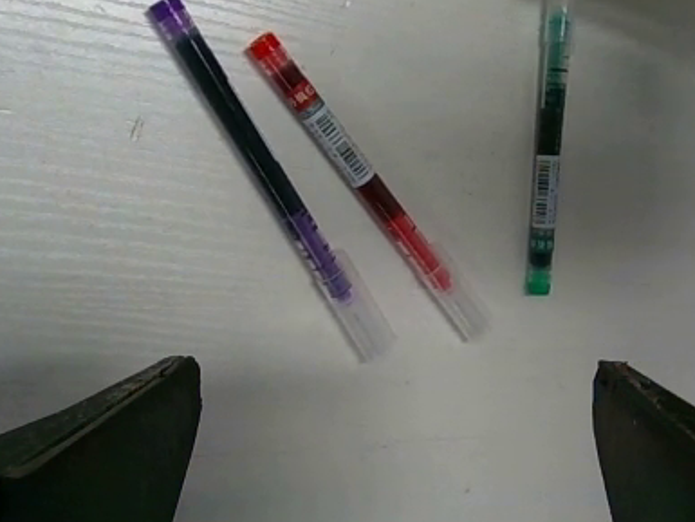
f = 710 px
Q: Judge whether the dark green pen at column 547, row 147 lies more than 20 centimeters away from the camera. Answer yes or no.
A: yes
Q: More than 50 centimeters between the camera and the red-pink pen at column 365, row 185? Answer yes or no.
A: no
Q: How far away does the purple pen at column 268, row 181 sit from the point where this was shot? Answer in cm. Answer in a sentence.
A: The purple pen at column 268, row 181 sits about 23.9 centimeters away.
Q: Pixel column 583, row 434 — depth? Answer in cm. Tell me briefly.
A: Roughly 32.8 centimeters.
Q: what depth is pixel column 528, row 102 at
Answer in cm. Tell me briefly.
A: 28.2 centimeters or so.
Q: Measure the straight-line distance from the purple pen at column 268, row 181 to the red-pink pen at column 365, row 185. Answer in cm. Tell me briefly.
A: 3.5 centimeters
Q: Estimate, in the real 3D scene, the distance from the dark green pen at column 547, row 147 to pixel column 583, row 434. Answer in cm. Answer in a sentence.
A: It comes to 14.1 centimeters.
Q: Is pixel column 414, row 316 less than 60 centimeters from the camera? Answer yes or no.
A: yes
